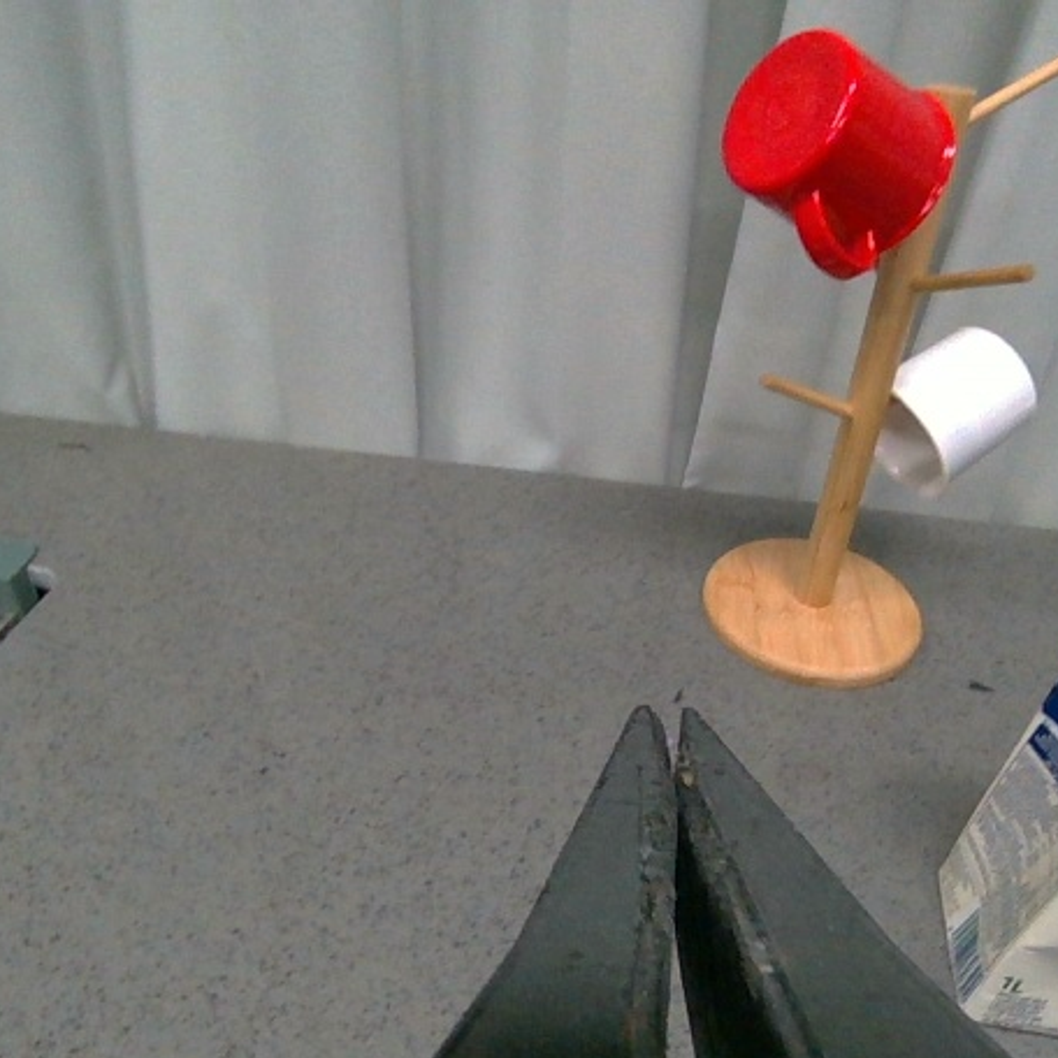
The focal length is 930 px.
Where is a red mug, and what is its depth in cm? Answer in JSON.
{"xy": [841, 138], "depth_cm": 34.9}
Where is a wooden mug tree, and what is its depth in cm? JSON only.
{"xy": [831, 558], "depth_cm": 53.5}
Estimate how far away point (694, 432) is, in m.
0.65
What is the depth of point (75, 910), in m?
0.38
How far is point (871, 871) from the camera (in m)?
0.42
